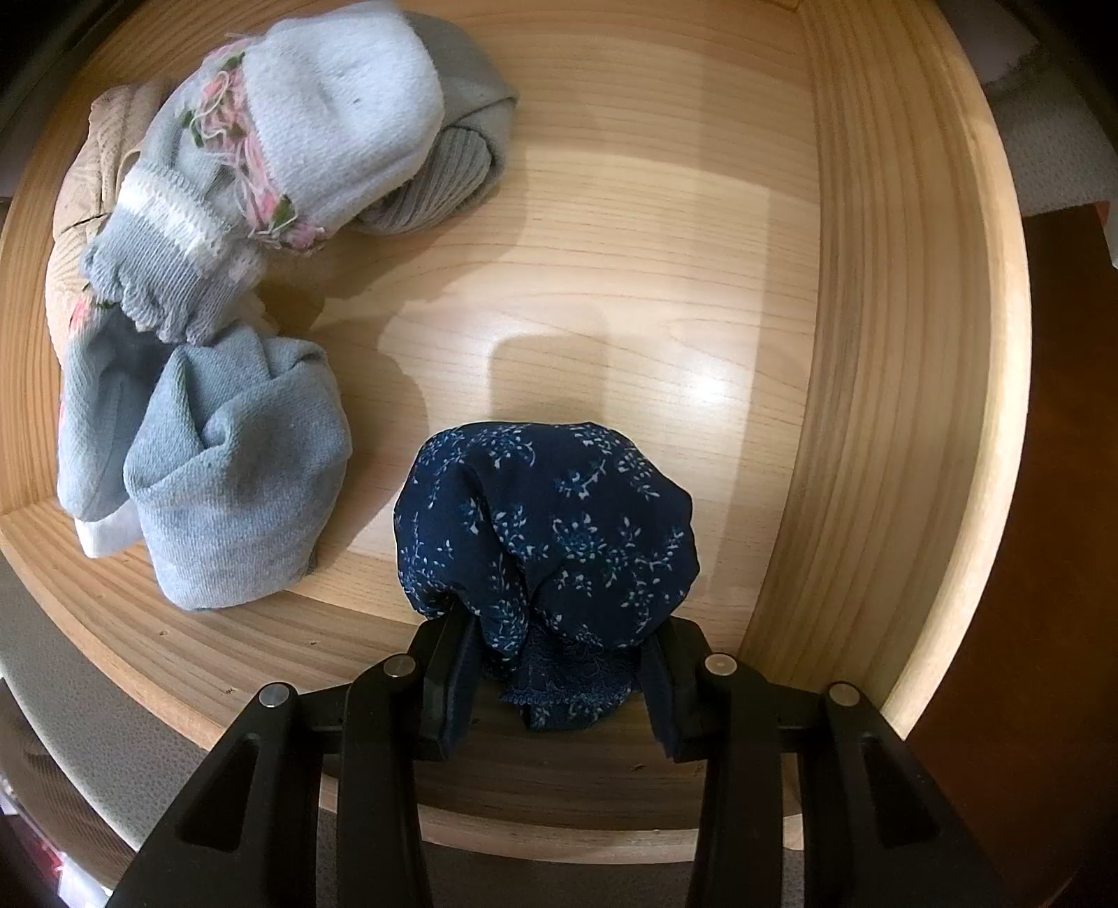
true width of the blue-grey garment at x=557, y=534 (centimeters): 7
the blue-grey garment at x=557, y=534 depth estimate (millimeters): 89
